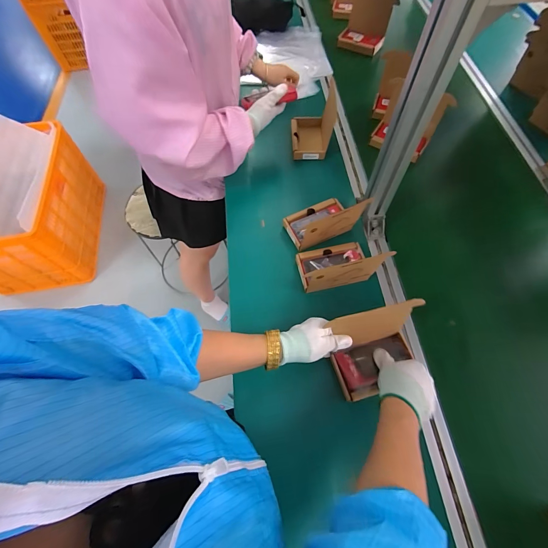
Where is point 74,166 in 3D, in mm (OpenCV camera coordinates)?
(-1004, -542, 1512)

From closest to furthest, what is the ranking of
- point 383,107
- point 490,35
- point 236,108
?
point 236,108 < point 383,107 < point 490,35

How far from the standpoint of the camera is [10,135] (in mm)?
1421

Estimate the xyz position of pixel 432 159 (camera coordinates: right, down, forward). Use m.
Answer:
(0.533, -0.388, 1.014)

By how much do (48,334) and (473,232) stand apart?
1108mm

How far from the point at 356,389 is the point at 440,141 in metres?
0.896

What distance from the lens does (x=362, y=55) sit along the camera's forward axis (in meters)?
1.050

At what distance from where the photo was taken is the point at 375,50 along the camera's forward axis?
104.2 centimetres

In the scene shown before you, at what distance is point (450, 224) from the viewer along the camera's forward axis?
39.81 inches

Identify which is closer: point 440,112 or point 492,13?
point 492,13

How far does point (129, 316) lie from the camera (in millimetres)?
333

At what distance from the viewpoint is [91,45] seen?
1.430 feet

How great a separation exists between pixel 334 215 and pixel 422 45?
261 millimetres

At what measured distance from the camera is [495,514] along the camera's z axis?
0.558 m

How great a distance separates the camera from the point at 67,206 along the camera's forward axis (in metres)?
1.430

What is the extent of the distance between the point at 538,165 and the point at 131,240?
1.801 m

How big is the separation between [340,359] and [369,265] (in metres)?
0.172

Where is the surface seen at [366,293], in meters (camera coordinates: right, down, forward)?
(0.186, 0.039, 0.603)

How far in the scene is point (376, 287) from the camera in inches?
23.84

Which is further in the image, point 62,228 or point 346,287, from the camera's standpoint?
point 62,228

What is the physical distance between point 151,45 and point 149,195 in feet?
1.598

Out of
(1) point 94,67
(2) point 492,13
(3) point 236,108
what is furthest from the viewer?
(3) point 236,108
